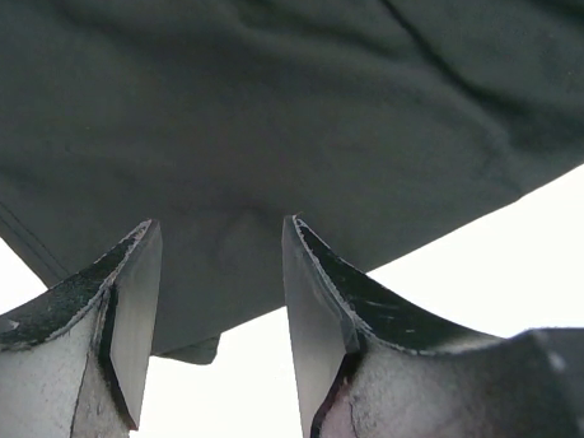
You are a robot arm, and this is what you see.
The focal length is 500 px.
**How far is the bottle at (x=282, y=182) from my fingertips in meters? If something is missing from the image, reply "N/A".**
N/A

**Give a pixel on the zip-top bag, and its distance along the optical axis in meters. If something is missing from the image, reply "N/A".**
N/A

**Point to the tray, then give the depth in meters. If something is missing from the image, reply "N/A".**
N/A

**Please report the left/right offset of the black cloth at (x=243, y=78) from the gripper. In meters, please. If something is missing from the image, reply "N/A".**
0.012 m right

